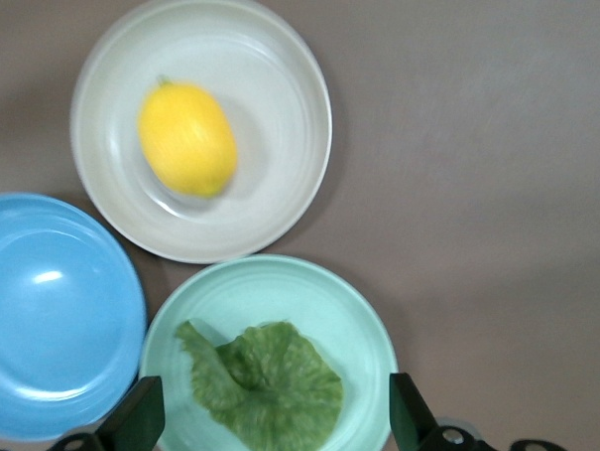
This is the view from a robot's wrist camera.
If this photo were placed immediately to the right of another photo, would the yellow lemon be closer to the join than to this photo's outer edge? yes
Suppose the picture were reflected as in a mirror. Where would the yellow lemon sit relative to the gripper, left or right? right
